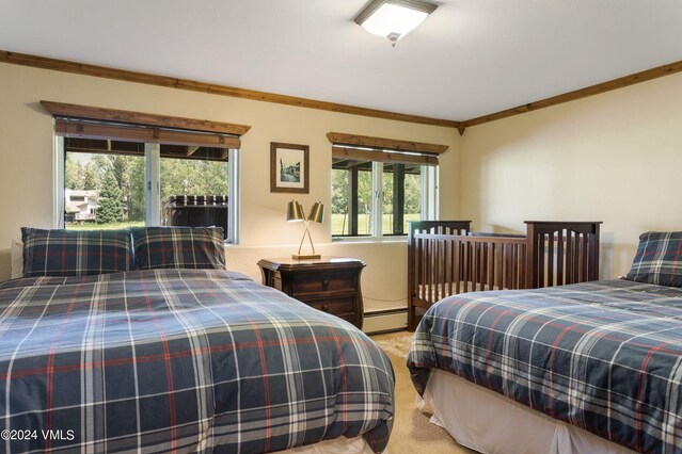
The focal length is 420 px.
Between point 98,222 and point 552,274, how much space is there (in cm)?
322

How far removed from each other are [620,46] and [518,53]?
574mm

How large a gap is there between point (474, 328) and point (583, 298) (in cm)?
61

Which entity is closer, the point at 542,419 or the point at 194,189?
the point at 542,419

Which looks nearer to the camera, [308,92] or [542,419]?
[542,419]

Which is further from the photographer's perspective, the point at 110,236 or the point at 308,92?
the point at 308,92

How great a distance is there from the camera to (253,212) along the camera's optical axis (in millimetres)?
3491

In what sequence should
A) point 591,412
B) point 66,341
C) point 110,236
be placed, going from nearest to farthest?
point 66,341, point 591,412, point 110,236

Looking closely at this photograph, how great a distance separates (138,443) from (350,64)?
8.25 feet

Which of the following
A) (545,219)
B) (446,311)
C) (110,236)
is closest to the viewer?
(446,311)

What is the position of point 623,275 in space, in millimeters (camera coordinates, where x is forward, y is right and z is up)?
(3034, 2019, -347)

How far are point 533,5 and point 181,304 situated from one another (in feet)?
6.97

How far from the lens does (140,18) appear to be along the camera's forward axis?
2224 mm

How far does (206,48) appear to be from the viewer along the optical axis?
103 inches

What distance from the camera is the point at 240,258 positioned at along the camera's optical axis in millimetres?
3395

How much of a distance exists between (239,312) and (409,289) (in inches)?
110

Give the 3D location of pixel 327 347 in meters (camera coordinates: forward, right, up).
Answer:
(1.30, -0.04, -0.37)

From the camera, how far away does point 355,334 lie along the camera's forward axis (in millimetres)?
1414

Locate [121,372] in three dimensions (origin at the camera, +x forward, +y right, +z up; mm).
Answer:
(1033, -536, -355)

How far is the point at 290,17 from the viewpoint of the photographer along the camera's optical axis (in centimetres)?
221

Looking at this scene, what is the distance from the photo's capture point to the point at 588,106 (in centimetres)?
338

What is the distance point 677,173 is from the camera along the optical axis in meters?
2.86

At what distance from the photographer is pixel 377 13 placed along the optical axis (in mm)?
2074
